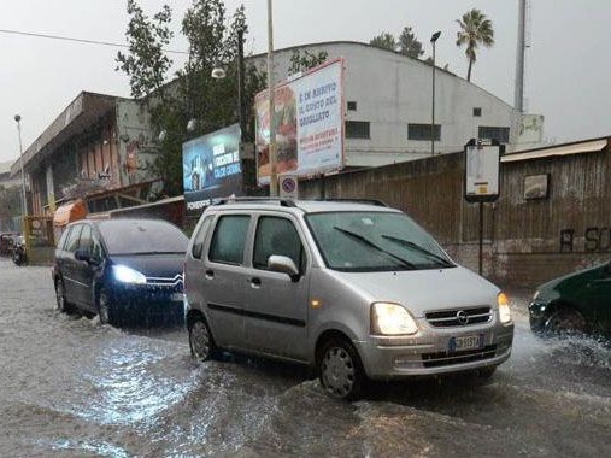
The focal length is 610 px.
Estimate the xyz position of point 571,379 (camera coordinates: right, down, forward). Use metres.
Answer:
(2.53, 1.43, 5.70)

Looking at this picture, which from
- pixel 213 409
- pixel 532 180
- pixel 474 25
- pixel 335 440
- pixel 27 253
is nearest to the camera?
pixel 335 440

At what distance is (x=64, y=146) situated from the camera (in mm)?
50108

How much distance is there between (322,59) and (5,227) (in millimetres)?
60379

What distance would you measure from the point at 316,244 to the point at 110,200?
103 ft

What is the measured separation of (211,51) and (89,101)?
7.80 meters

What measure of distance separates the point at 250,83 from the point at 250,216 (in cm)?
2820

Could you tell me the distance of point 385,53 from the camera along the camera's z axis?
40533 mm

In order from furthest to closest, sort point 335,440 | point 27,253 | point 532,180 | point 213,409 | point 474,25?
point 474,25 > point 27,253 > point 532,180 > point 213,409 > point 335,440

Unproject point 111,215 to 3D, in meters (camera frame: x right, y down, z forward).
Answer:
(-9.64, -0.69, 30.55)

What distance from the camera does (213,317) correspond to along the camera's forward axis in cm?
636

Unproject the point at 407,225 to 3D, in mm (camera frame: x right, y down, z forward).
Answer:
(1028, -31, 6063)

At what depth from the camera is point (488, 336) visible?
16.1ft

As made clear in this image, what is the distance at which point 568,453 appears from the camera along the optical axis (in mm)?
3938

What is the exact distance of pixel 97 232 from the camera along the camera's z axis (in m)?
9.81

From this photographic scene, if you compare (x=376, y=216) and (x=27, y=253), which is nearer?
(x=376, y=216)

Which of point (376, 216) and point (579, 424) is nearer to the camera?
point (579, 424)

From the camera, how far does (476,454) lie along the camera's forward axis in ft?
13.0

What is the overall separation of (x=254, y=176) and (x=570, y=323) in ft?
43.2

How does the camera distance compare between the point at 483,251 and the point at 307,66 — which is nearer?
the point at 483,251

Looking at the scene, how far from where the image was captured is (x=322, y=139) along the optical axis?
17243 mm

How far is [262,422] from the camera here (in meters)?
4.72

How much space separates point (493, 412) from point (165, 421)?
8.60ft
